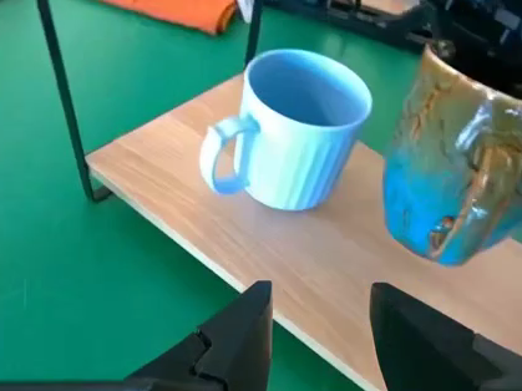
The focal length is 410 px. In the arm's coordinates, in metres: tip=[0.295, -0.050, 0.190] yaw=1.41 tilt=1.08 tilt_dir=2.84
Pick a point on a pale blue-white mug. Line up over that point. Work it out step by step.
Pale blue-white mug: pixel (289, 131)
Going straight down, the gripper lands: below the image
Offset right in the image ~ 0.006 m
Offset up in the image ~ 0.153 m
Image right, in the arm's axes = (cos(yaw), sin(yaw)) = (cos(1.41), sin(1.41)) = (0.160, 0.987)
Image up, in the arm's axes = (-sin(yaw), cos(yaw)) = (-0.987, 0.160)
Move = offset right * image right + offset up * image up = 0.006 * (0.160, 0.987) + 0.153 * (-0.987, 0.160) = (-0.150, 0.030) m
Goal = tip + move = (0.295, -0.050) + (-0.150, 0.030) = (0.145, -0.020) m
Distance to move = sqrt((-0.150)**2 + 0.030**2) = 0.153 m
Lined up before moving (within 0.02 m)? 0.153 >= 0.02, so no
